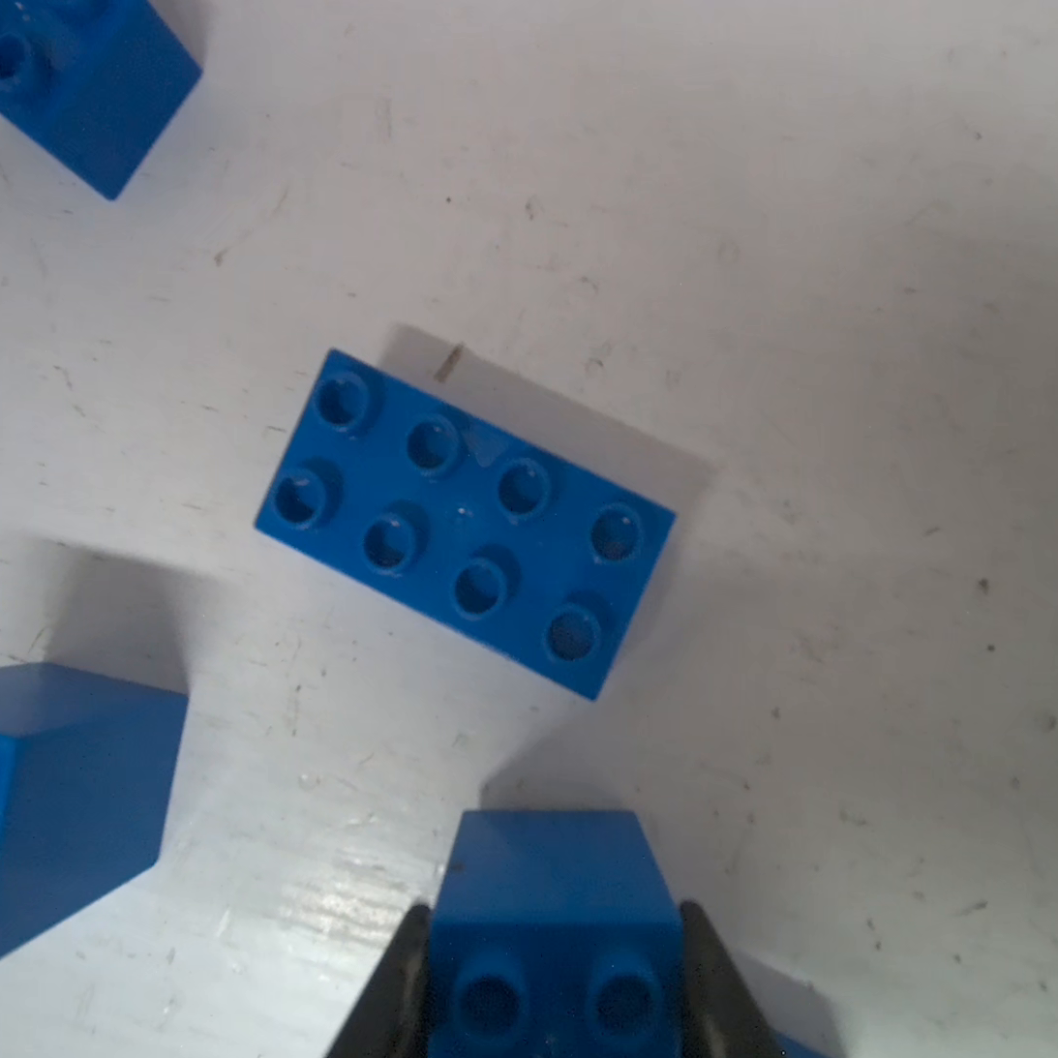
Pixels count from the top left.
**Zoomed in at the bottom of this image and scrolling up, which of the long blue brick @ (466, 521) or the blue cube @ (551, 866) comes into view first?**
The blue cube

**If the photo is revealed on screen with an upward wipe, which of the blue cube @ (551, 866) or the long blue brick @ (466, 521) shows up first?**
The blue cube

